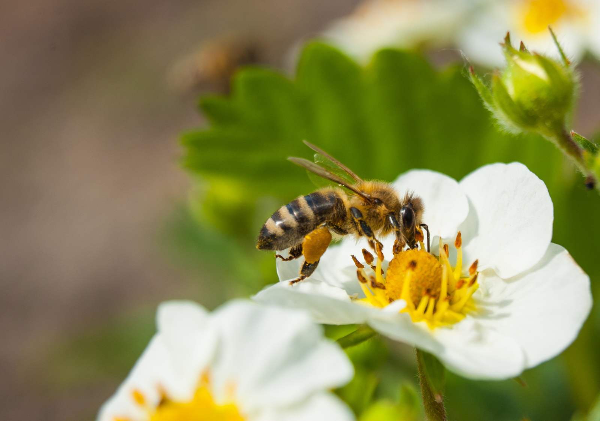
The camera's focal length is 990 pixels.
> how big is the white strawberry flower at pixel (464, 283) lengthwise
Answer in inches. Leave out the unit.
0.9
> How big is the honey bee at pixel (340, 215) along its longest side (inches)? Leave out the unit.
0.5
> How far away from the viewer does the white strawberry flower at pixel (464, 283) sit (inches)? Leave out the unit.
2.9
